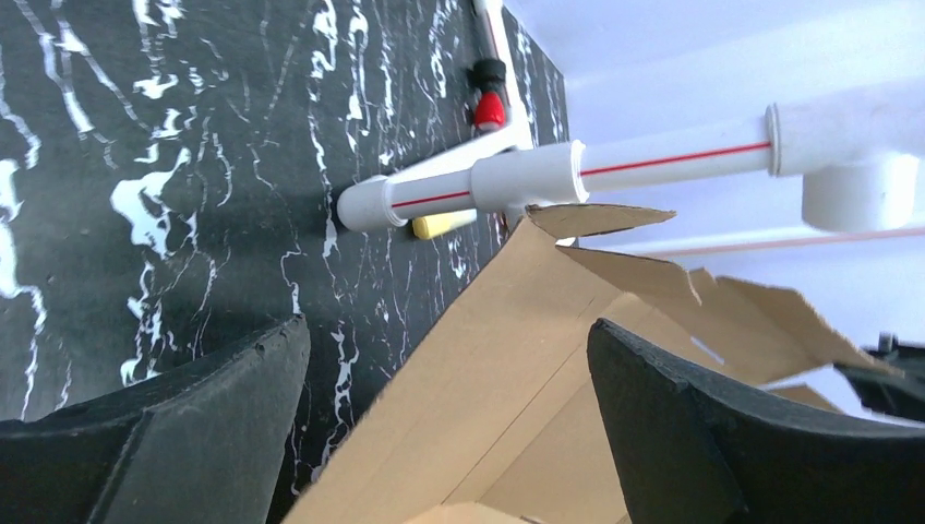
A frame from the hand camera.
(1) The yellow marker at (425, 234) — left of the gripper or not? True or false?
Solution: True
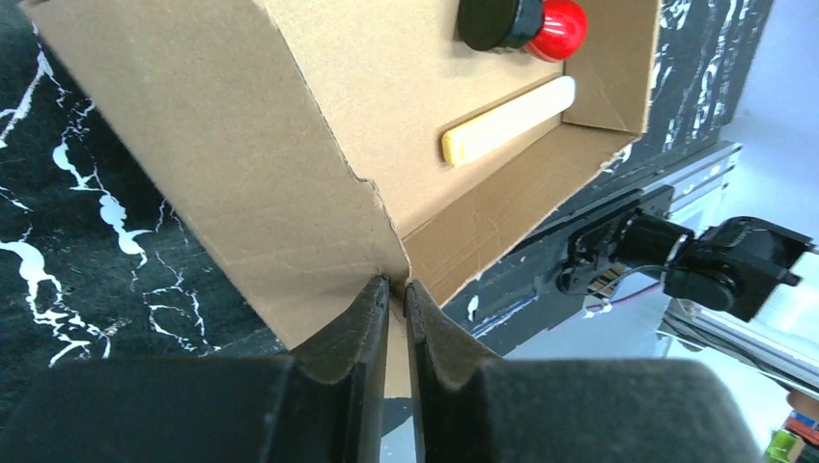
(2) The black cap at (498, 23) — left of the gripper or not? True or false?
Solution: False
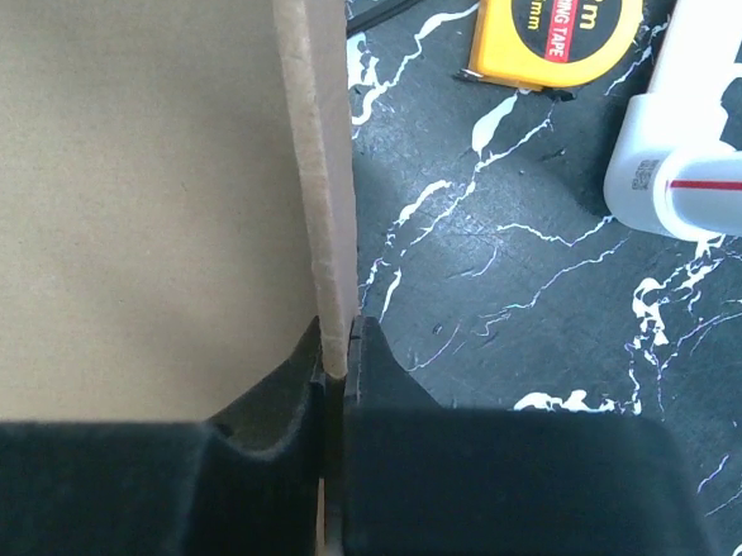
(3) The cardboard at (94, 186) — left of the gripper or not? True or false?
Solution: True
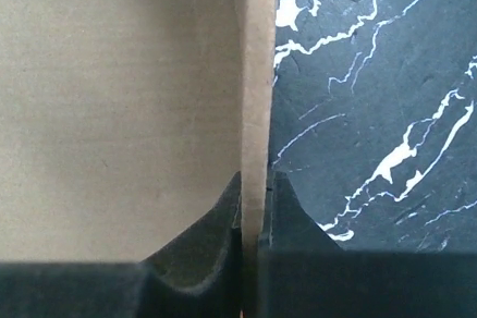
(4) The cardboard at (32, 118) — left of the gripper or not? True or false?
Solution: True
